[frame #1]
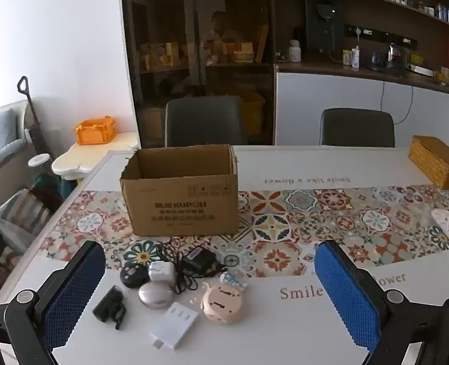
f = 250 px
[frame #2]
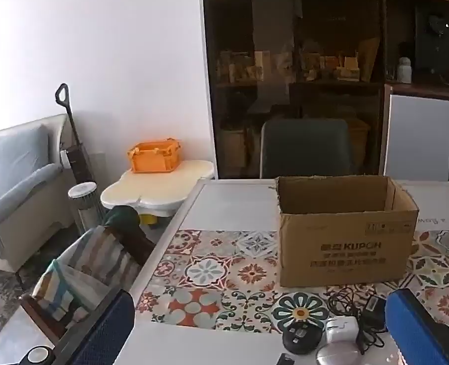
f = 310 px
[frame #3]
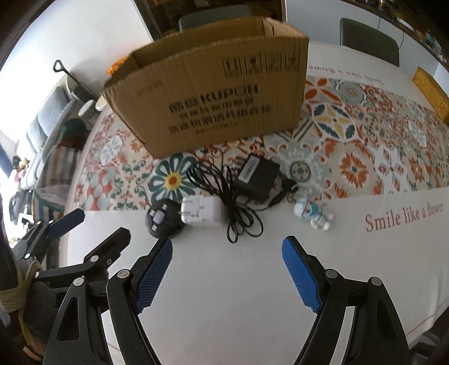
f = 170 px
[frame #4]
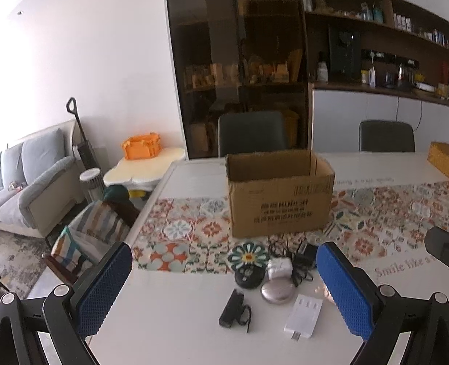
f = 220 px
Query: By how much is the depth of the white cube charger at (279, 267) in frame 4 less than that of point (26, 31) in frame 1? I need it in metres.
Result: 1.008 meters.
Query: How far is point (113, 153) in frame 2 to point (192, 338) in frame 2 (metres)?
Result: 1.874 meters.
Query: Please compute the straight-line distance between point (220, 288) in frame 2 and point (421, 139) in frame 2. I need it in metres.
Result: 1.181 meters.
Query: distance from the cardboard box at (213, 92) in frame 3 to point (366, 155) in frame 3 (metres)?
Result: 0.249 meters.
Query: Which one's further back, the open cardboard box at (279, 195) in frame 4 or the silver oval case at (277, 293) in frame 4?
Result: The open cardboard box.
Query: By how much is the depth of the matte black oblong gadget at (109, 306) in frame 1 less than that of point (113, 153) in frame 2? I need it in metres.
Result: 1.726 meters.
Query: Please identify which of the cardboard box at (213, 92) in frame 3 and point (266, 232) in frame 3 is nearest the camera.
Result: The cardboard box at (213, 92) in frame 3.
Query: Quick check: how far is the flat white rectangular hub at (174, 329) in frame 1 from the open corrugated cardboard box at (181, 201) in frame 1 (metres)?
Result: 0.243 meters.
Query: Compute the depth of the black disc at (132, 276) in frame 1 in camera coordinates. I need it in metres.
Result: 0.422 meters.
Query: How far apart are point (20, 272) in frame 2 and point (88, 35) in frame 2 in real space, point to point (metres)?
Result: 1.692 meters.
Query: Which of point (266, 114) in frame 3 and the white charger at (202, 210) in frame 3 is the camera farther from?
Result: Point (266, 114) in frame 3.
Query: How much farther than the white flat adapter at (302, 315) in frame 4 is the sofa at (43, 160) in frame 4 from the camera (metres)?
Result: 1.409 meters.
